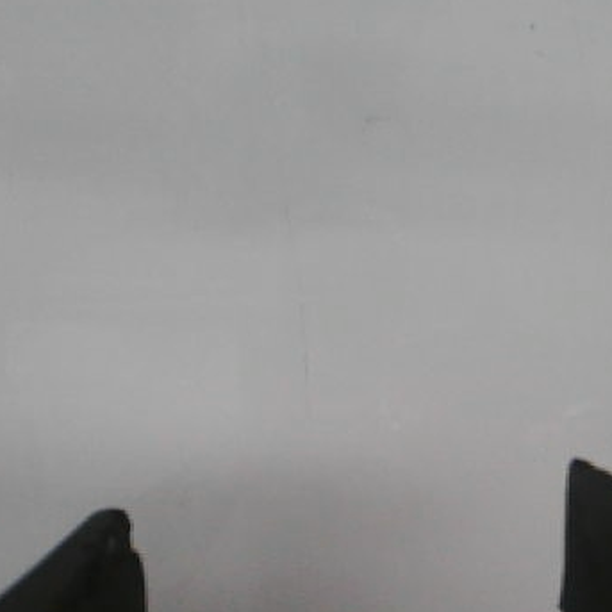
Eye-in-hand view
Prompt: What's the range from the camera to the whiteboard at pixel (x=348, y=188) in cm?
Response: I'd say 29 cm.

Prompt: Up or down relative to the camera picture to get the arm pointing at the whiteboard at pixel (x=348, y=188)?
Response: Head up to aim at the whiteboard at pixel (x=348, y=188).

